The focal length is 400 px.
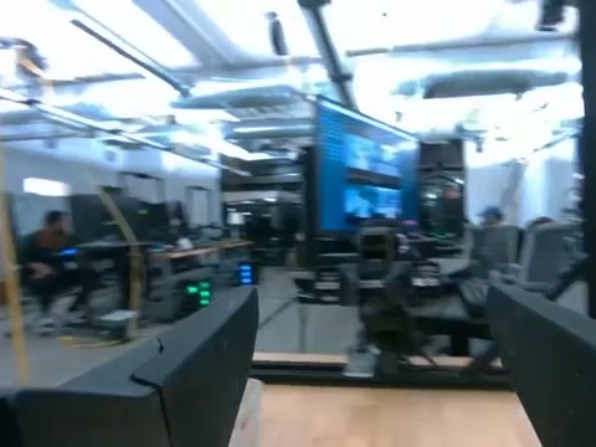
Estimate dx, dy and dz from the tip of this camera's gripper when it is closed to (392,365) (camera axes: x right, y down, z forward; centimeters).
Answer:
(15.7, 24.3, 62.1)

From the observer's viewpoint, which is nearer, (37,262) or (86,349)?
(86,349)

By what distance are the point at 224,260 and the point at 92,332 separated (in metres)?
1.837

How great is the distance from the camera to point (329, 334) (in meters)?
3.462

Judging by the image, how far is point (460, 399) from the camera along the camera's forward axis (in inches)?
25.33

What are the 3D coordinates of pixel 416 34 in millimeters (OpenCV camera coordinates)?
(1241, -1977, 4107)

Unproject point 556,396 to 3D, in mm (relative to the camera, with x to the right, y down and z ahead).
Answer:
(51, 34, 74)

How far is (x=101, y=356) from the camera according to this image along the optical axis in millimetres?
3618

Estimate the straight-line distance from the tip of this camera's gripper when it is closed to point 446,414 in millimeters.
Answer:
598

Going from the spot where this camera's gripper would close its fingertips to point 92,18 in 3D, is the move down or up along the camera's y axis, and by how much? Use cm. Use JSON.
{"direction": "up", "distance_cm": 195.4}

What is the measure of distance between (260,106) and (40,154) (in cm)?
272.5

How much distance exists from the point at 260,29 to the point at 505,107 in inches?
116.74

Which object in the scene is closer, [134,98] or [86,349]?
[86,349]

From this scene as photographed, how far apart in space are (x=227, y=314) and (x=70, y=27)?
4.834 m

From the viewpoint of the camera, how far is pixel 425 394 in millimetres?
674

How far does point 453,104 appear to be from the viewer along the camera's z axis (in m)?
4.730

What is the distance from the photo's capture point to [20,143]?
5.089 metres

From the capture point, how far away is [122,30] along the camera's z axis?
4.176 m

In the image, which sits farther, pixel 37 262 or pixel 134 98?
pixel 134 98

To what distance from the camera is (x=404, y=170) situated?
1644mm

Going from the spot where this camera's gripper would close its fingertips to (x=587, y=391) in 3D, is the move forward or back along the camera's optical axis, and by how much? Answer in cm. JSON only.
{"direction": "back", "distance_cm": 4.2}

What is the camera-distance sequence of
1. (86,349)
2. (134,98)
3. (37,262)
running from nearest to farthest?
(86,349) → (37,262) → (134,98)

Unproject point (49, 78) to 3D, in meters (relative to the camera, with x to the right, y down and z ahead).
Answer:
(-2.819, -1.646, 4.827)

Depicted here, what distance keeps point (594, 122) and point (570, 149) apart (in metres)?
4.119

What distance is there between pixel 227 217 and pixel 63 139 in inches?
87.30

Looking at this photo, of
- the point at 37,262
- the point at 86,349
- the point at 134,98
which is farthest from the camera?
the point at 134,98

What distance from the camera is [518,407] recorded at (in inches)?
23.69
